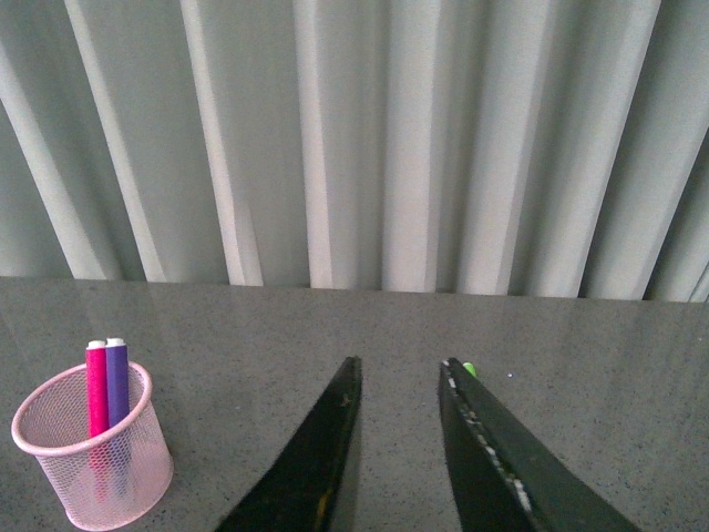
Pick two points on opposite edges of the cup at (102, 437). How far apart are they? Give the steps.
True size ≈ 12.7 cm
Endpoints: (59, 375), (151, 507)
Size in pixels = √((151 - 59)² + (507 - 375)²) = 161 px
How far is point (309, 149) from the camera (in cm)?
55.1
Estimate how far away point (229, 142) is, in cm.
54.6
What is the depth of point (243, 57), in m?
0.517
